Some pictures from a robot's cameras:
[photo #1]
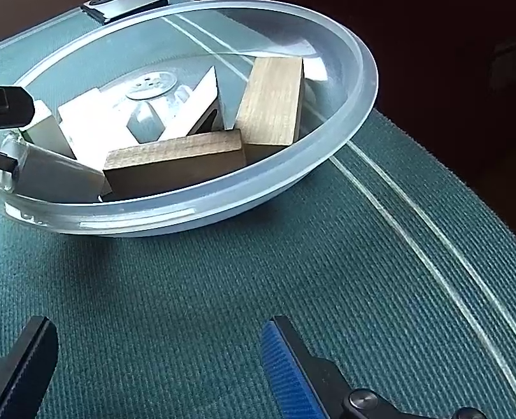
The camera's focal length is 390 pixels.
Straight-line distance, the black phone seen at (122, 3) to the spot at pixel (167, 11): 19.5 cm.
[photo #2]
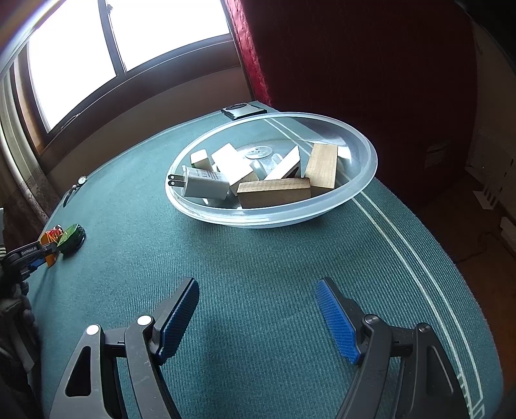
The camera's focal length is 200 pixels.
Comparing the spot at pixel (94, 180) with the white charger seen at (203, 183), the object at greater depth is the spot at pixel (94, 180).
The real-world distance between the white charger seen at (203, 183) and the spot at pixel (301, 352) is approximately 15.6 cm.
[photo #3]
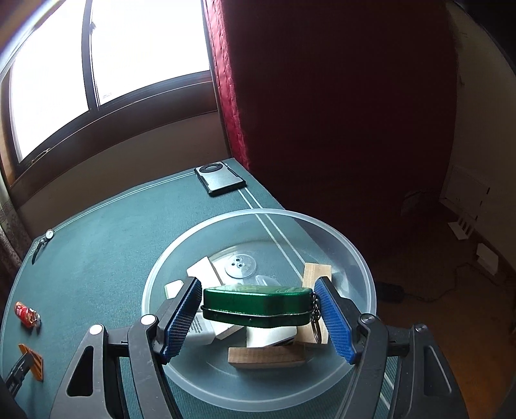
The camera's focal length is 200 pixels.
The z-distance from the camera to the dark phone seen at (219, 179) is 40.6 cm.
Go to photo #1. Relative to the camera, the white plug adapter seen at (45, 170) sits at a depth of 14.0 cm.
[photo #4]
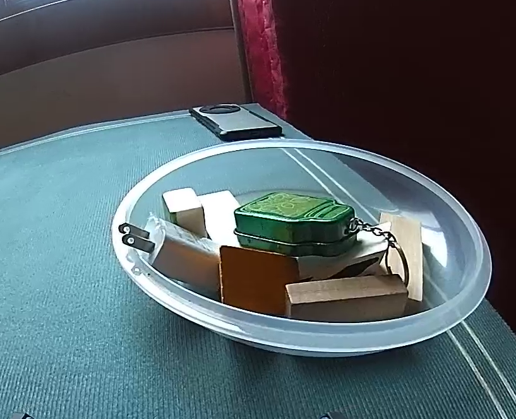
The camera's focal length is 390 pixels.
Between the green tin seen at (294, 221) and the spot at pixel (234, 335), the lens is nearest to the spot at pixel (234, 335).
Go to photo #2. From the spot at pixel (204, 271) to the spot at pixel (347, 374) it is 12.4 cm.
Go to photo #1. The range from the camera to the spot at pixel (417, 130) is 82.2 cm.
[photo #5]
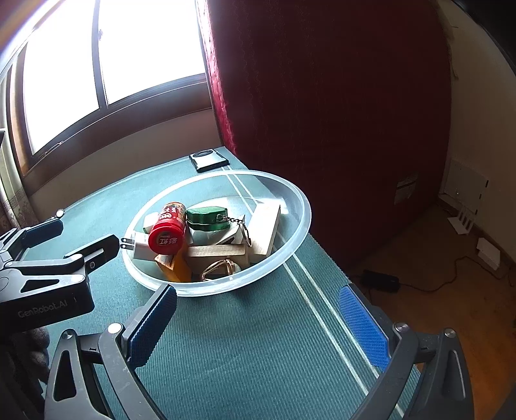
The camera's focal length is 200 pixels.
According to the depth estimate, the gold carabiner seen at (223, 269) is 17.3 cm from the camera.
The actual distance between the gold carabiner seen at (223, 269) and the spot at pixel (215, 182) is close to 18.7 cm.
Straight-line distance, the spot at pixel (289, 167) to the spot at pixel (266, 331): 50.7 cm.
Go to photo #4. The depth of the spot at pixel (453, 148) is 63.1 cm.
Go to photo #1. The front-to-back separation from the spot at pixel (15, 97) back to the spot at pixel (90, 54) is 12.1 cm.
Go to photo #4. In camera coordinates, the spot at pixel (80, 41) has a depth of 63.8 cm.
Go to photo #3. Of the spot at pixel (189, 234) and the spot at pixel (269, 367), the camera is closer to the spot at pixel (269, 367).
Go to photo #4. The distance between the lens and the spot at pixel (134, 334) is 17.9 cm.
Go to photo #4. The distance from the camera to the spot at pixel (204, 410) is 14.3 cm.
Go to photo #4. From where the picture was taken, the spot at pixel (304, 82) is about 52.4 cm away.
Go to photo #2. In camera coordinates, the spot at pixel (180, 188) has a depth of 17.5 cm.
